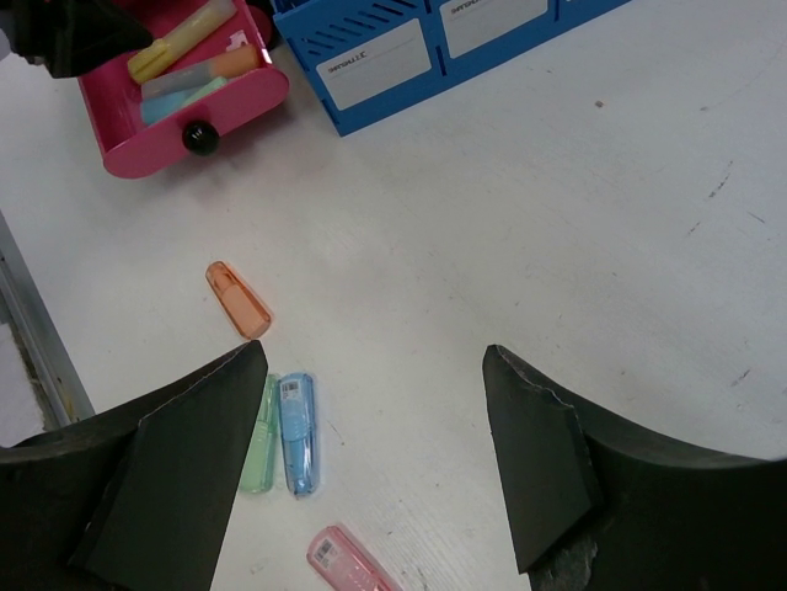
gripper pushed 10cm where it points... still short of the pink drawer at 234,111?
yes
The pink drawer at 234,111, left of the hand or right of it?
left
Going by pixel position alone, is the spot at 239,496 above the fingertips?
no
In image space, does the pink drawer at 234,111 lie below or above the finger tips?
above
